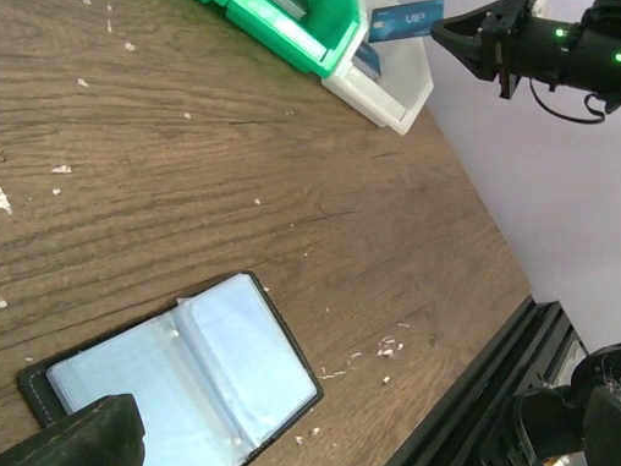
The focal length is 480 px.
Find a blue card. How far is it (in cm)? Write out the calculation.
Location: (406, 21)
Edges: (404, 3), (408, 37)
Apparent size = sqrt((408 - 404)^2 + (37 - 3)^2) = 34 px
True size ≈ 4.0 cm
Distance from the camera = focal length * true size / apparent size = 480 * 4.0 / 34 = 56.5 cm
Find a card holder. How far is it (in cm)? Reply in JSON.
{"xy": [215, 371], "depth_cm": 28.1}
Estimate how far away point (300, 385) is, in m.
0.32
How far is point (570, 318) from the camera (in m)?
0.75
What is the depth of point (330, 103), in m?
0.54
